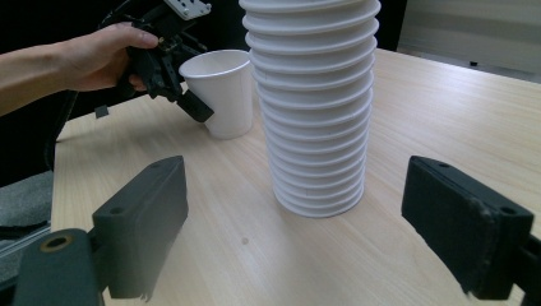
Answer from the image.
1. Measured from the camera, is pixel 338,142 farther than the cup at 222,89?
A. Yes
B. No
B
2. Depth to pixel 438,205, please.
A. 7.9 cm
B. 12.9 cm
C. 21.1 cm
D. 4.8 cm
A
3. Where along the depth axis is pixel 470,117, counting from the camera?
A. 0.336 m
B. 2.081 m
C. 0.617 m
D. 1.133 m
A
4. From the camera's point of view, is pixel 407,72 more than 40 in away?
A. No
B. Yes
A
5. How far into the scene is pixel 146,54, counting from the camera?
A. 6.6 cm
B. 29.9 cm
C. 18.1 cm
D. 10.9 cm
B
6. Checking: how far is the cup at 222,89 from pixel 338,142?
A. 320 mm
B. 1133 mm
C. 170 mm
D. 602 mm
C
